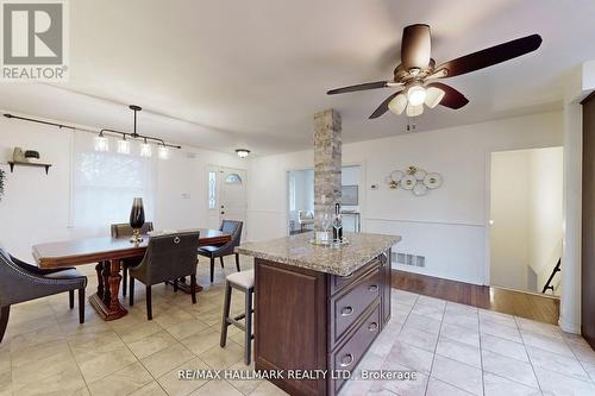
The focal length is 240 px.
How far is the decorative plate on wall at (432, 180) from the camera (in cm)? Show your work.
Endpoints: (423, 180), (442, 180)
True size ~ 32.2 cm
Size in pixels = 442 - 423 = 19 px
Depth = focal length * true size / size in pixels = 240 * 32.2 / 19 = 406.7 cm
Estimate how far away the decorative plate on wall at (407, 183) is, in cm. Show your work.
Endpoints: (400, 181), (417, 181)
True size ~ 31.4 cm
Size in pixels = 417 - 400 = 17 px
Depth = focal length * true size / size in pixels = 240 * 31.4 / 17 = 443.3 cm
